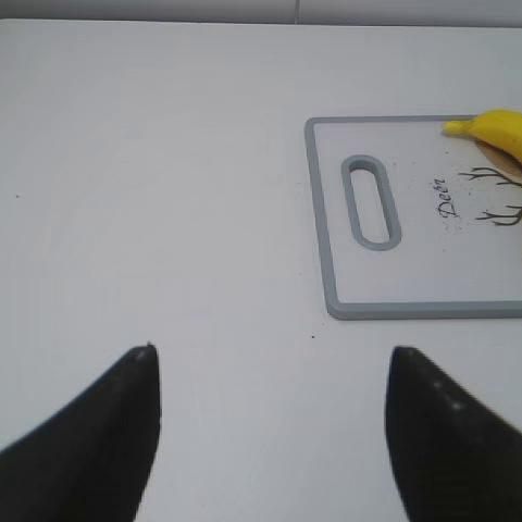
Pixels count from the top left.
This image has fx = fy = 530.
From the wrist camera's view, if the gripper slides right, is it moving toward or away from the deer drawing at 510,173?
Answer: Toward.
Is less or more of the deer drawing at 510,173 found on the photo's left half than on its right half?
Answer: Less.
